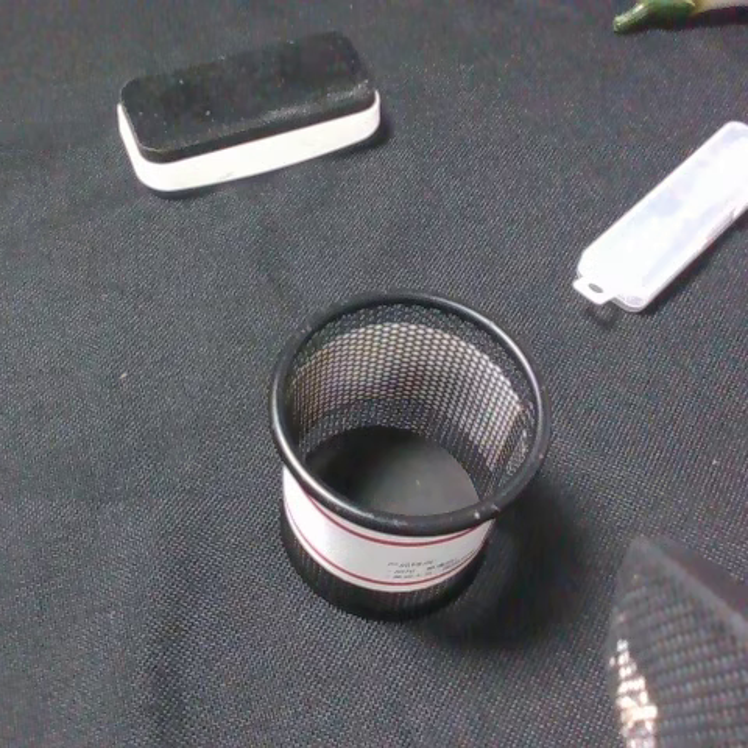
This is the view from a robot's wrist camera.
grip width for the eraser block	2.4 inches
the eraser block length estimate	4.9 inches
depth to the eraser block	18.2 inches
